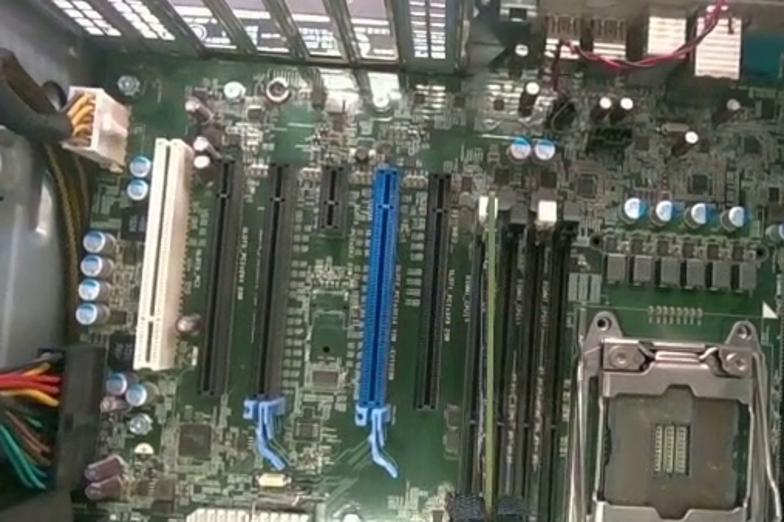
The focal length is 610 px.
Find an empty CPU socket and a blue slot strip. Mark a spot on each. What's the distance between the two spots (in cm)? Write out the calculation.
Empty CPU socket: at (676, 445), depth ~ 23.4 cm
Blue slot strip: at (378, 297), depth ~ 23.0 cm
Difference across the image ~ 12.8 cm
Depth difference = 23.4 - 23.0 = 0.4 cm
Total distance = sqrt(difference across the image**2 + depth difference**2) = sqrt(12.8**2 + 0.4**2) = 12.8 cm
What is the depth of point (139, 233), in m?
0.23
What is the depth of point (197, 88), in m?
0.24
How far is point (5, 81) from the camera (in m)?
0.18
